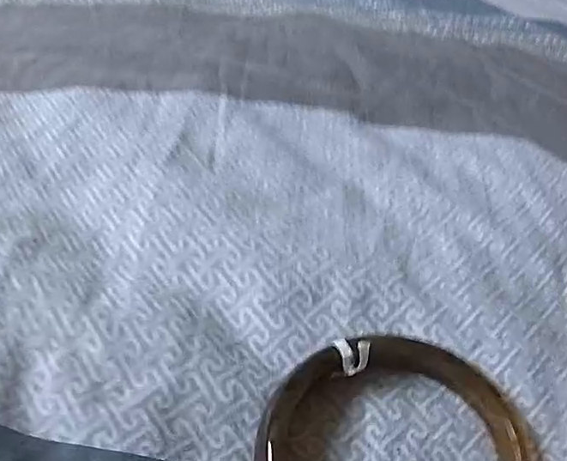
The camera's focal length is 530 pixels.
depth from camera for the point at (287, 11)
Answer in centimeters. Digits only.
37.1
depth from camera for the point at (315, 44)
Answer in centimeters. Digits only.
32.4
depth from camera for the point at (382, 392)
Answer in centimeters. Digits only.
14.0
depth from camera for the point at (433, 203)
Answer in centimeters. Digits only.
20.5
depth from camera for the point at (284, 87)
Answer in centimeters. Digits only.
27.1
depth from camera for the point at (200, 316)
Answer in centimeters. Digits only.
15.3
